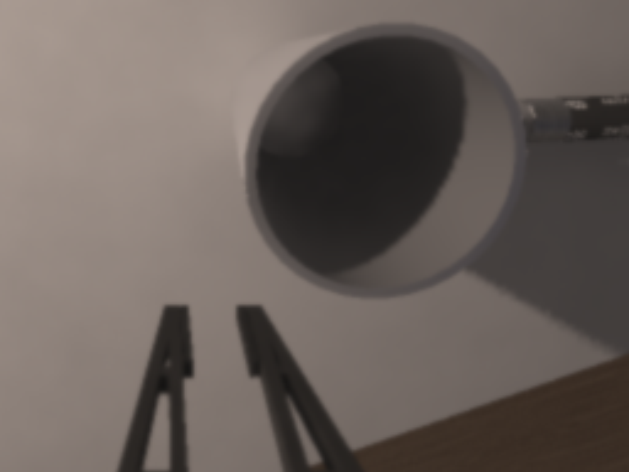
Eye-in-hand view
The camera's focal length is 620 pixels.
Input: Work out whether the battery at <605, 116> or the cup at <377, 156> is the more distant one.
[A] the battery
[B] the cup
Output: A
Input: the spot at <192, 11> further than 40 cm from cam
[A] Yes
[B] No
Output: B
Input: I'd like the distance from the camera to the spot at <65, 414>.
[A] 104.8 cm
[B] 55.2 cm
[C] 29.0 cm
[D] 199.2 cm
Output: C
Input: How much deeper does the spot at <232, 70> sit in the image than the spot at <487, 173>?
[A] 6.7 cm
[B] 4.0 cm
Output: A
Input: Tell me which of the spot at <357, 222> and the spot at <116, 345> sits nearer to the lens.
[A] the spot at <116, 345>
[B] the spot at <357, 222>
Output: B
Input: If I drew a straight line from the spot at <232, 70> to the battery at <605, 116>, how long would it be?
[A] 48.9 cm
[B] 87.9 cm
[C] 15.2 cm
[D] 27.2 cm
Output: C
